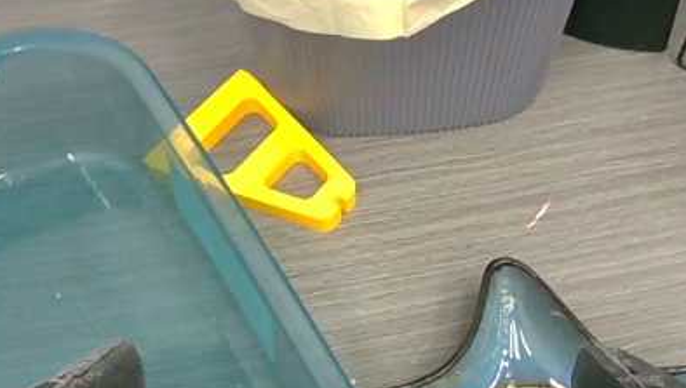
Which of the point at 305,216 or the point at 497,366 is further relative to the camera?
the point at 305,216

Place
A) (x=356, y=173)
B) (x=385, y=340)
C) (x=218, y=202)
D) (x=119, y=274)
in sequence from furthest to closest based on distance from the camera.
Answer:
(x=356, y=173), (x=119, y=274), (x=385, y=340), (x=218, y=202)

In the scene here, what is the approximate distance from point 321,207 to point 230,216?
0.087 metres

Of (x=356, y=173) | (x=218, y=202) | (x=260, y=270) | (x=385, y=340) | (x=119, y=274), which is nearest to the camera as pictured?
(x=260, y=270)

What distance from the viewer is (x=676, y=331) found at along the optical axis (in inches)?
16.64

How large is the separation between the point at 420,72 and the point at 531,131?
0.331 feet

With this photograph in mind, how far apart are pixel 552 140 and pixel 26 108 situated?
1.103 feet

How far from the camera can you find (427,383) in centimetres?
37.7

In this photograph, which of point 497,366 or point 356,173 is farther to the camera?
point 356,173

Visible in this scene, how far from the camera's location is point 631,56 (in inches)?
21.43

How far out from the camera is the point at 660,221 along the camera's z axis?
46.5 cm

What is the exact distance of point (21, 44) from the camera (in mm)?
454

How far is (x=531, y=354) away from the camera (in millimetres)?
395

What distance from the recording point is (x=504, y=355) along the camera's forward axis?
1.290ft

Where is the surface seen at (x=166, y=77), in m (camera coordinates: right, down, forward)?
(-0.125, -0.082, 0.553)

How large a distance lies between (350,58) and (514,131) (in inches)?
5.20

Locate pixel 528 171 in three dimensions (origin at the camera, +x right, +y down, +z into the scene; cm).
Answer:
(12.2, -1.4, 49.1)

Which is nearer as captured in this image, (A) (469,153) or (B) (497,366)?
(B) (497,366)

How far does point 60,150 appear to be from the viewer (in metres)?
0.502

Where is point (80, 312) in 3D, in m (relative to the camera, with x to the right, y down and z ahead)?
(-0.154, 0.071, 0.449)

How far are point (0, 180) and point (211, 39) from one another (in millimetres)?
178

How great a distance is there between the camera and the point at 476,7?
1.362ft

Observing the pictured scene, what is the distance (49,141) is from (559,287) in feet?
1.095
